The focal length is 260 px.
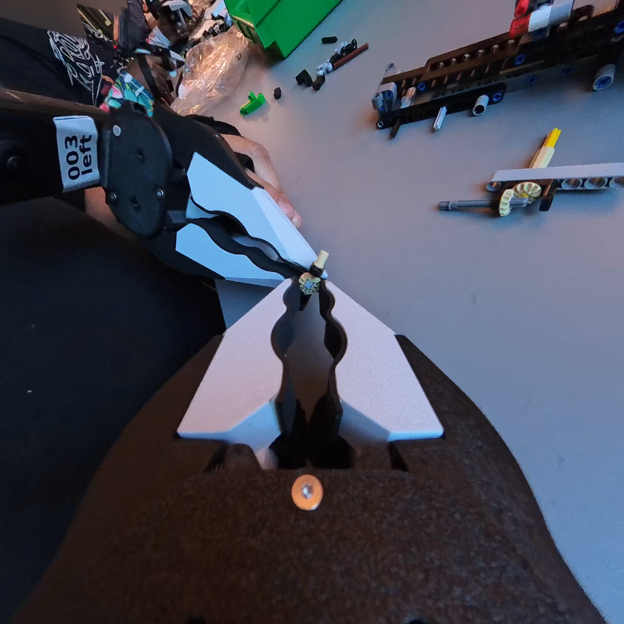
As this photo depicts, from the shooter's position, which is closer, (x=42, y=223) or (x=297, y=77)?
(x=42, y=223)

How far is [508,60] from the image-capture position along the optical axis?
157mm

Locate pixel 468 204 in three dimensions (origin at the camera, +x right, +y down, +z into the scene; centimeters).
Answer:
(8.9, -6.0, 14.8)

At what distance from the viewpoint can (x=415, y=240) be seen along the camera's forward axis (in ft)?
0.536

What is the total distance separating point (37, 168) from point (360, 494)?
195mm

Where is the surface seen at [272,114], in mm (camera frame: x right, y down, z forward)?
(-51, -255, 338)

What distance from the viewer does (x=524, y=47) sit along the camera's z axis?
0.151 metres

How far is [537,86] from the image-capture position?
0.161 m

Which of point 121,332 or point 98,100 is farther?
point 98,100

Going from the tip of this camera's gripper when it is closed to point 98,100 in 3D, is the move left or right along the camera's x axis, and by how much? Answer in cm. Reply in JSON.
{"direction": "left", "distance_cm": 57.5}

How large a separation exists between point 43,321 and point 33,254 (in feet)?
0.174

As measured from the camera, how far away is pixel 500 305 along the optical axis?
12.6 centimetres

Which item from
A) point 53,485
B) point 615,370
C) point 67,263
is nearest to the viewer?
point 615,370

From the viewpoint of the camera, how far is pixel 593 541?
3.39 inches

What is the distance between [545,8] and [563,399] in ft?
0.613

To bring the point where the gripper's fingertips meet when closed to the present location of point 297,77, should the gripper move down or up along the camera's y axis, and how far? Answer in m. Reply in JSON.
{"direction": "up", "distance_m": 0.273}

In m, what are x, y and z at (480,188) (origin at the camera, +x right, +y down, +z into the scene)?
(0.100, -0.073, 0.155)

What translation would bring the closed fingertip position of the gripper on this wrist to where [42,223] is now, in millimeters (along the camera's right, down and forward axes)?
(-197, -50, 40)

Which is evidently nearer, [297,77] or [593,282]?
[593,282]

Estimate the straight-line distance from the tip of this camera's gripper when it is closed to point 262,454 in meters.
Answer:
0.104

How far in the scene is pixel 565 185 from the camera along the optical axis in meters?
0.127

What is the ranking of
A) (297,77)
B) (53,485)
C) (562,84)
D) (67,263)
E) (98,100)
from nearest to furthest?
(53,485)
(562,84)
(67,263)
(297,77)
(98,100)

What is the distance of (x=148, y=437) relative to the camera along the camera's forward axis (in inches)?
2.47

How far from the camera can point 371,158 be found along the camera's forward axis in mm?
212

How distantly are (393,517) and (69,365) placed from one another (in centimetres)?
19.0

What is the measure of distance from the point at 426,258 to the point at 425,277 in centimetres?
1.2

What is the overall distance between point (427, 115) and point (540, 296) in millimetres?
160
